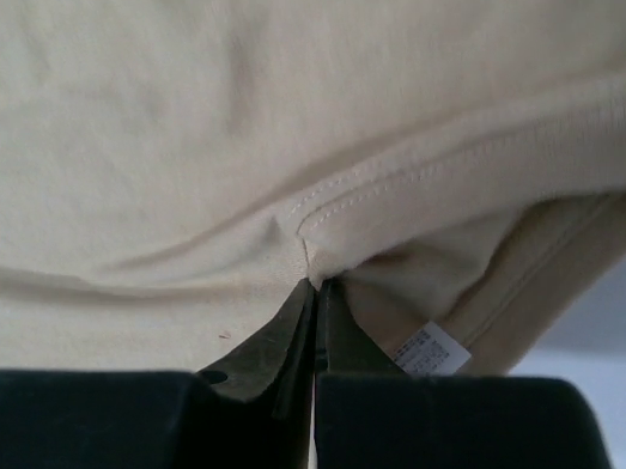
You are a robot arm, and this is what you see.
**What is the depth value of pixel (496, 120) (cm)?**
11.3 centimeters

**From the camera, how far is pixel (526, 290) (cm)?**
12.6 centimeters

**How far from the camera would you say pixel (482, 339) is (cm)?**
13.2 centimeters

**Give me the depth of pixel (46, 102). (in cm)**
15.8 centimeters

